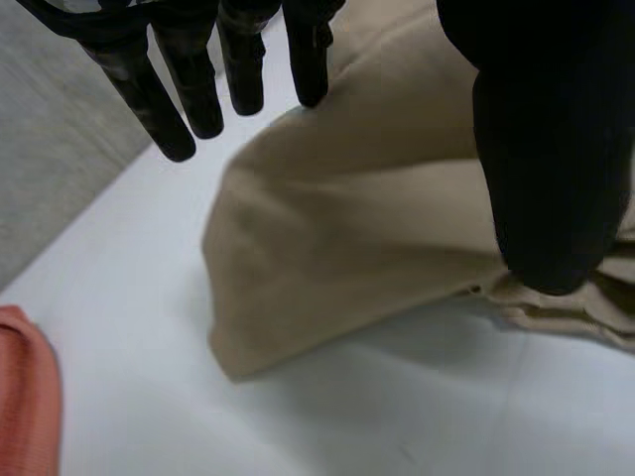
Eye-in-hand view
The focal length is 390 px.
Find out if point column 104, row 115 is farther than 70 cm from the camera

No

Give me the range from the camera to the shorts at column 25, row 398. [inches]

About 9.3 in

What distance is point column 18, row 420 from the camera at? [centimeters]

About 22.6 cm

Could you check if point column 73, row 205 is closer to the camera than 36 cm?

No

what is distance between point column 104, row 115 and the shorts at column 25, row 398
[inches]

About 15.6 in

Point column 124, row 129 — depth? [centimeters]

About 53.4 cm

